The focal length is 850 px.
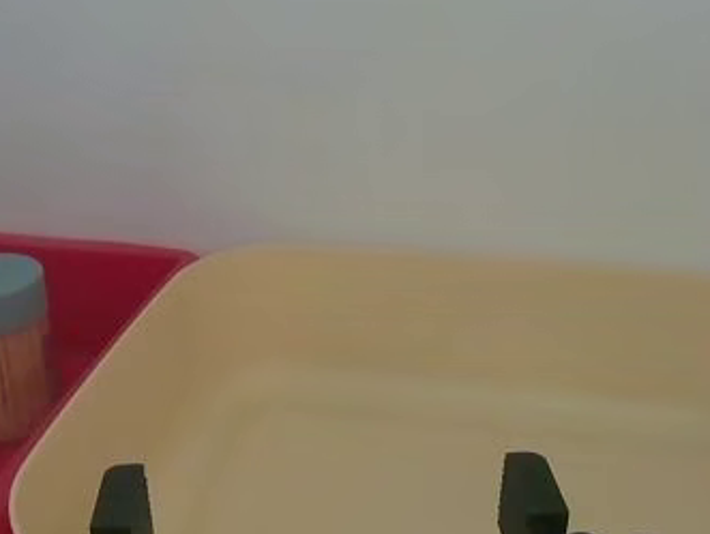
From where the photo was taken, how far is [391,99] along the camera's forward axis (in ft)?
1.386

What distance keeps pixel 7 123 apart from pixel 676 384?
379 mm

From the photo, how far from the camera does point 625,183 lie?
1.391 ft

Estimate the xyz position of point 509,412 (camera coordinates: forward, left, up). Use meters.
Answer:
(0.441, -0.079, -0.075)

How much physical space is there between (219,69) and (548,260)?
191mm

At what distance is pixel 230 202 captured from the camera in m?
0.455

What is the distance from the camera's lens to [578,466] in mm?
406

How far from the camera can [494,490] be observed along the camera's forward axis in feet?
1.274

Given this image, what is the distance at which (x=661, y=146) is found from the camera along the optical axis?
415mm

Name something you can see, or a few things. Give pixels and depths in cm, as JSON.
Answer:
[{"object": "cream tub", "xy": [500, 408], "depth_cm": 44.4}]

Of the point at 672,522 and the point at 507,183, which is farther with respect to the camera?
the point at 507,183

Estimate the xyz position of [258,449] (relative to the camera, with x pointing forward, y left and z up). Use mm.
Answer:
(408, 47, -89)

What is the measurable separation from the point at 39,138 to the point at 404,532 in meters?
0.284

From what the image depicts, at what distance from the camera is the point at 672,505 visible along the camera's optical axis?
0.384m

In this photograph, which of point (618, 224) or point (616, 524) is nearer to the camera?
point (616, 524)

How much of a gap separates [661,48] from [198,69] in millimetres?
220

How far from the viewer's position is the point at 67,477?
0.944 feet
